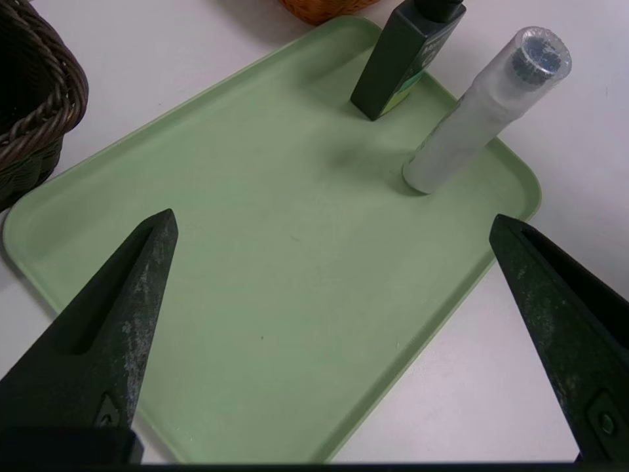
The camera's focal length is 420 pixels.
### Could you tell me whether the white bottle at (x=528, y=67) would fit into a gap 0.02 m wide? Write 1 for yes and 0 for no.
0

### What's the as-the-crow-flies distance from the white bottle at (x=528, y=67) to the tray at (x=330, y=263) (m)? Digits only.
0.182

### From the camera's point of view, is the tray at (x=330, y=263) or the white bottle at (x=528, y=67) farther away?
tray

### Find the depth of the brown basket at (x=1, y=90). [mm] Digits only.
305

